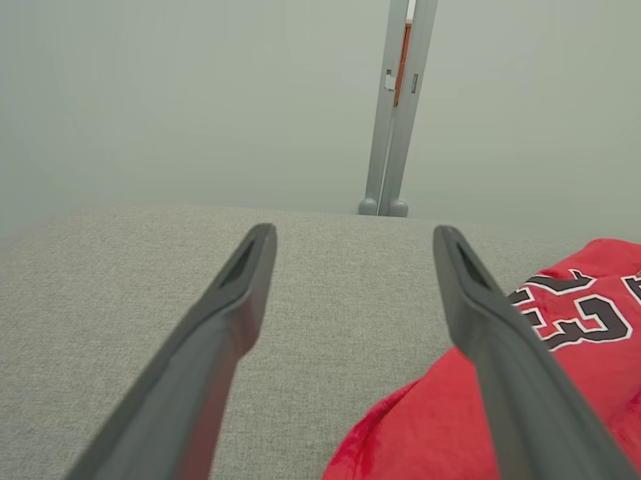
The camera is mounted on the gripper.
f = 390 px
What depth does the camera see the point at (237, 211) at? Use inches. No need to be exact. 19 inches
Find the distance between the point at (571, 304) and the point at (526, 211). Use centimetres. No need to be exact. 65 centimetres
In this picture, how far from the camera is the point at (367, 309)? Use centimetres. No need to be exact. 34 centimetres
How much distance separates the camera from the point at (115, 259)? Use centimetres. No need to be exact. 39 centimetres
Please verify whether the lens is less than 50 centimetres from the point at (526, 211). no
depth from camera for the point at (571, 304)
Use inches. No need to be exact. 11 inches
